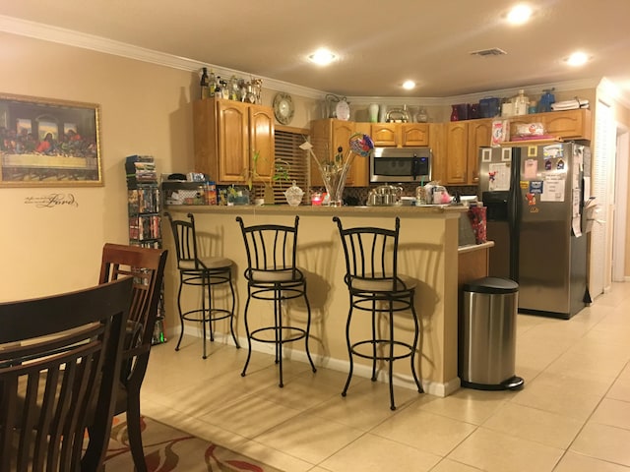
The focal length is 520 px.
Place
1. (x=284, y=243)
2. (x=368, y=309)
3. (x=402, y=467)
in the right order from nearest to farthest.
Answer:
1. (x=402, y=467)
2. (x=368, y=309)
3. (x=284, y=243)

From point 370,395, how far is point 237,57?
10.4ft

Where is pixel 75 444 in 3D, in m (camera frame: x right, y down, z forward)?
(-0.70, 0.61, 1.51)

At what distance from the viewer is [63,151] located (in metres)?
3.90

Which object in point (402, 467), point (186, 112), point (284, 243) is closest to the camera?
point (402, 467)

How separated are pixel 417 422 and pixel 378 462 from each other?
496 millimetres

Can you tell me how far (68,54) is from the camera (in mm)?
3924

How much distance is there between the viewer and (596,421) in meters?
2.79

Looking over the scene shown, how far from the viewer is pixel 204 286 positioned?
166 inches

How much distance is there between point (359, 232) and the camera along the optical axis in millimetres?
3002

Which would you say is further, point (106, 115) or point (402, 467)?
point (106, 115)

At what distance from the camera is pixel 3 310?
3.79ft

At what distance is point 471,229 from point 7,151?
328cm

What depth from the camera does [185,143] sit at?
480 centimetres

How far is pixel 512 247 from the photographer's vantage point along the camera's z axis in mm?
5238

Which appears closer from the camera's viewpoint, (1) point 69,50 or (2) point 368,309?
(2) point 368,309

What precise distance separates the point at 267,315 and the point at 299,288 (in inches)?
17.3

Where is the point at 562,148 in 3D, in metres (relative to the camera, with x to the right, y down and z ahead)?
(2.35, -0.83, 4.93)

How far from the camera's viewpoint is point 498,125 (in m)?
6.00

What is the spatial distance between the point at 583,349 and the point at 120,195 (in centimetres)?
391

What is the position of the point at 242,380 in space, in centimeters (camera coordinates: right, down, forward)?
(-49, 97, 348)

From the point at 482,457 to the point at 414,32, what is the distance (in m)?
3.03

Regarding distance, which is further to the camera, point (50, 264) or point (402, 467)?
point (50, 264)
